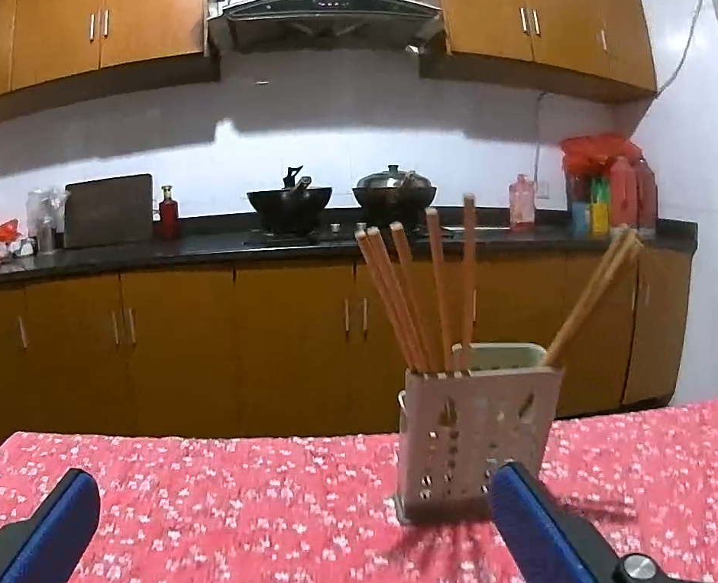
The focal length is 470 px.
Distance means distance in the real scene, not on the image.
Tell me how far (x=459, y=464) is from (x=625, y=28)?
232.1 centimetres

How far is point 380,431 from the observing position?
1.63 m

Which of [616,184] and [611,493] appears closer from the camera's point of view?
[611,493]

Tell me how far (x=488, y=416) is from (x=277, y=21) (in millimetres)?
1675

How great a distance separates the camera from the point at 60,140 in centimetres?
177.6

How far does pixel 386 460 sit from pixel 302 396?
1110 mm

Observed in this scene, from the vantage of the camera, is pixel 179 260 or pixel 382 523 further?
pixel 179 260

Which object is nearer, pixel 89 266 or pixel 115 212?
pixel 89 266

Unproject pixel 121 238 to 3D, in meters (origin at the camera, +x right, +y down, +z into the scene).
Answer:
(-1.009, -0.248, 1.832)

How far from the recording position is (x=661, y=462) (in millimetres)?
445

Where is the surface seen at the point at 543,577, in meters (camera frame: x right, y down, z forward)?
(0.042, 0.059, 0.082)

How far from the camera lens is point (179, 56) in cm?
150.0

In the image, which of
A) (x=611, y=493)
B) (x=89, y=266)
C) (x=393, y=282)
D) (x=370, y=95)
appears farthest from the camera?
(x=370, y=95)

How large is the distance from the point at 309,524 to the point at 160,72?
1815 mm

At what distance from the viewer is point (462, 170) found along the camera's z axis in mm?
2103

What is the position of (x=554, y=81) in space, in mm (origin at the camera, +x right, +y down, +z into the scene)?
(941, -990, 1927)

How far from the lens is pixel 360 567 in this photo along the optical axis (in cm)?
32.1

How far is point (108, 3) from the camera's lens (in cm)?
138.0

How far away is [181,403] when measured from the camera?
1.49 metres

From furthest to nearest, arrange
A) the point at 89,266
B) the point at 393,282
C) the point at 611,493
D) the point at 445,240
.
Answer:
1. the point at 445,240
2. the point at 89,266
3. the point at 611,493
4. the point at 393,282

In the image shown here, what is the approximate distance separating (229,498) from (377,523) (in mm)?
144

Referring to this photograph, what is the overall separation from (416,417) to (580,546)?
0.922 ft

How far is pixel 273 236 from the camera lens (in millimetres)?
1698
